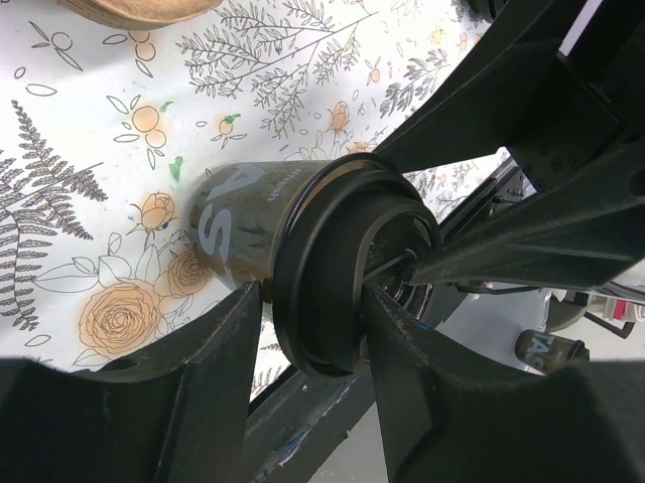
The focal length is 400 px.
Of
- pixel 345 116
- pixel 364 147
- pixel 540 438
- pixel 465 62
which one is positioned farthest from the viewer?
pixel 364 147

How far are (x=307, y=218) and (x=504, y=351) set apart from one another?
71.4 cm

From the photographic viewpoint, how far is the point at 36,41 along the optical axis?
148 mm

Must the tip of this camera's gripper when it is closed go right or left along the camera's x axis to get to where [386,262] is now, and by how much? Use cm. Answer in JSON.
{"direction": "right", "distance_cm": 2.9}

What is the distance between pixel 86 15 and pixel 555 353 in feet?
2.712

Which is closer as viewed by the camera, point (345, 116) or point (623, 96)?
point (623, 96)

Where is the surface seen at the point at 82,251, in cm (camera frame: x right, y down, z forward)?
(-10.5, 0.3, 17.7)

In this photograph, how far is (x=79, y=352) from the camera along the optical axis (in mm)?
187

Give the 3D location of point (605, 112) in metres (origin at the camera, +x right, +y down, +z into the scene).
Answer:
(0.109, -0.050, 0.146)

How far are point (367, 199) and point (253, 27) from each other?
13.0 centimetres

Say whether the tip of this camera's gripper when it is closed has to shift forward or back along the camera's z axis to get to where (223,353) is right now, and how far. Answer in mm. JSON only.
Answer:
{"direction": "back", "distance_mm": 61}

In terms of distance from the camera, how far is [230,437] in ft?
0.313

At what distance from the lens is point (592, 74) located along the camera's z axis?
15.4 cm

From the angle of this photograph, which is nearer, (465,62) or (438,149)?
(465,62)

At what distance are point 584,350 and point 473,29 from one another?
61.6cm

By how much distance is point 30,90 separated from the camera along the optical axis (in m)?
0.151

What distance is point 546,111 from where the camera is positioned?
0.171 m

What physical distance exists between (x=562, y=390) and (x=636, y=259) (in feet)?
0.463

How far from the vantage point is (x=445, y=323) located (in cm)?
49.4

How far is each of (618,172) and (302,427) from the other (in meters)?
0.296

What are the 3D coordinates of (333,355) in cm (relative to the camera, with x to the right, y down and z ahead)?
(0.6, 3.9, 13.8)

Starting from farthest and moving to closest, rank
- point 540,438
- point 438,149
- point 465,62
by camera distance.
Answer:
point 438,149
point 465,62
point 540,438

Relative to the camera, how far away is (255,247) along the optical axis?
15.2cm

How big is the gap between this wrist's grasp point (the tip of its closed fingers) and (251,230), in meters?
0.034

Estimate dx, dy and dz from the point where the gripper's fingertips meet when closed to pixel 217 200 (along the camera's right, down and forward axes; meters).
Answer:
(-0.044, -0.039, 0.037)

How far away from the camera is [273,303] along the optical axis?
0.138 meters

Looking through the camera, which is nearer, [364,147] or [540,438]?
[540,438]
